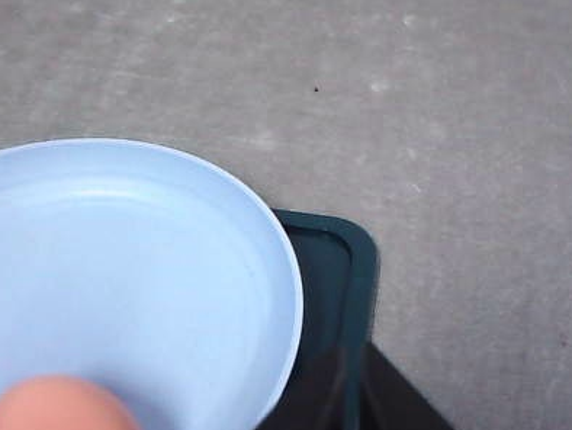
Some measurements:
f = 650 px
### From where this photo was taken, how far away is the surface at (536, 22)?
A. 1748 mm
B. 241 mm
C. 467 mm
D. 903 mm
C

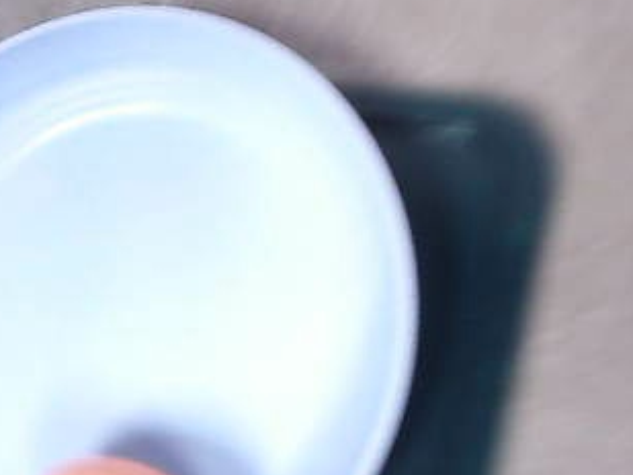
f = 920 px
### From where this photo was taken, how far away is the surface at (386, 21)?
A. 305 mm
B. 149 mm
A

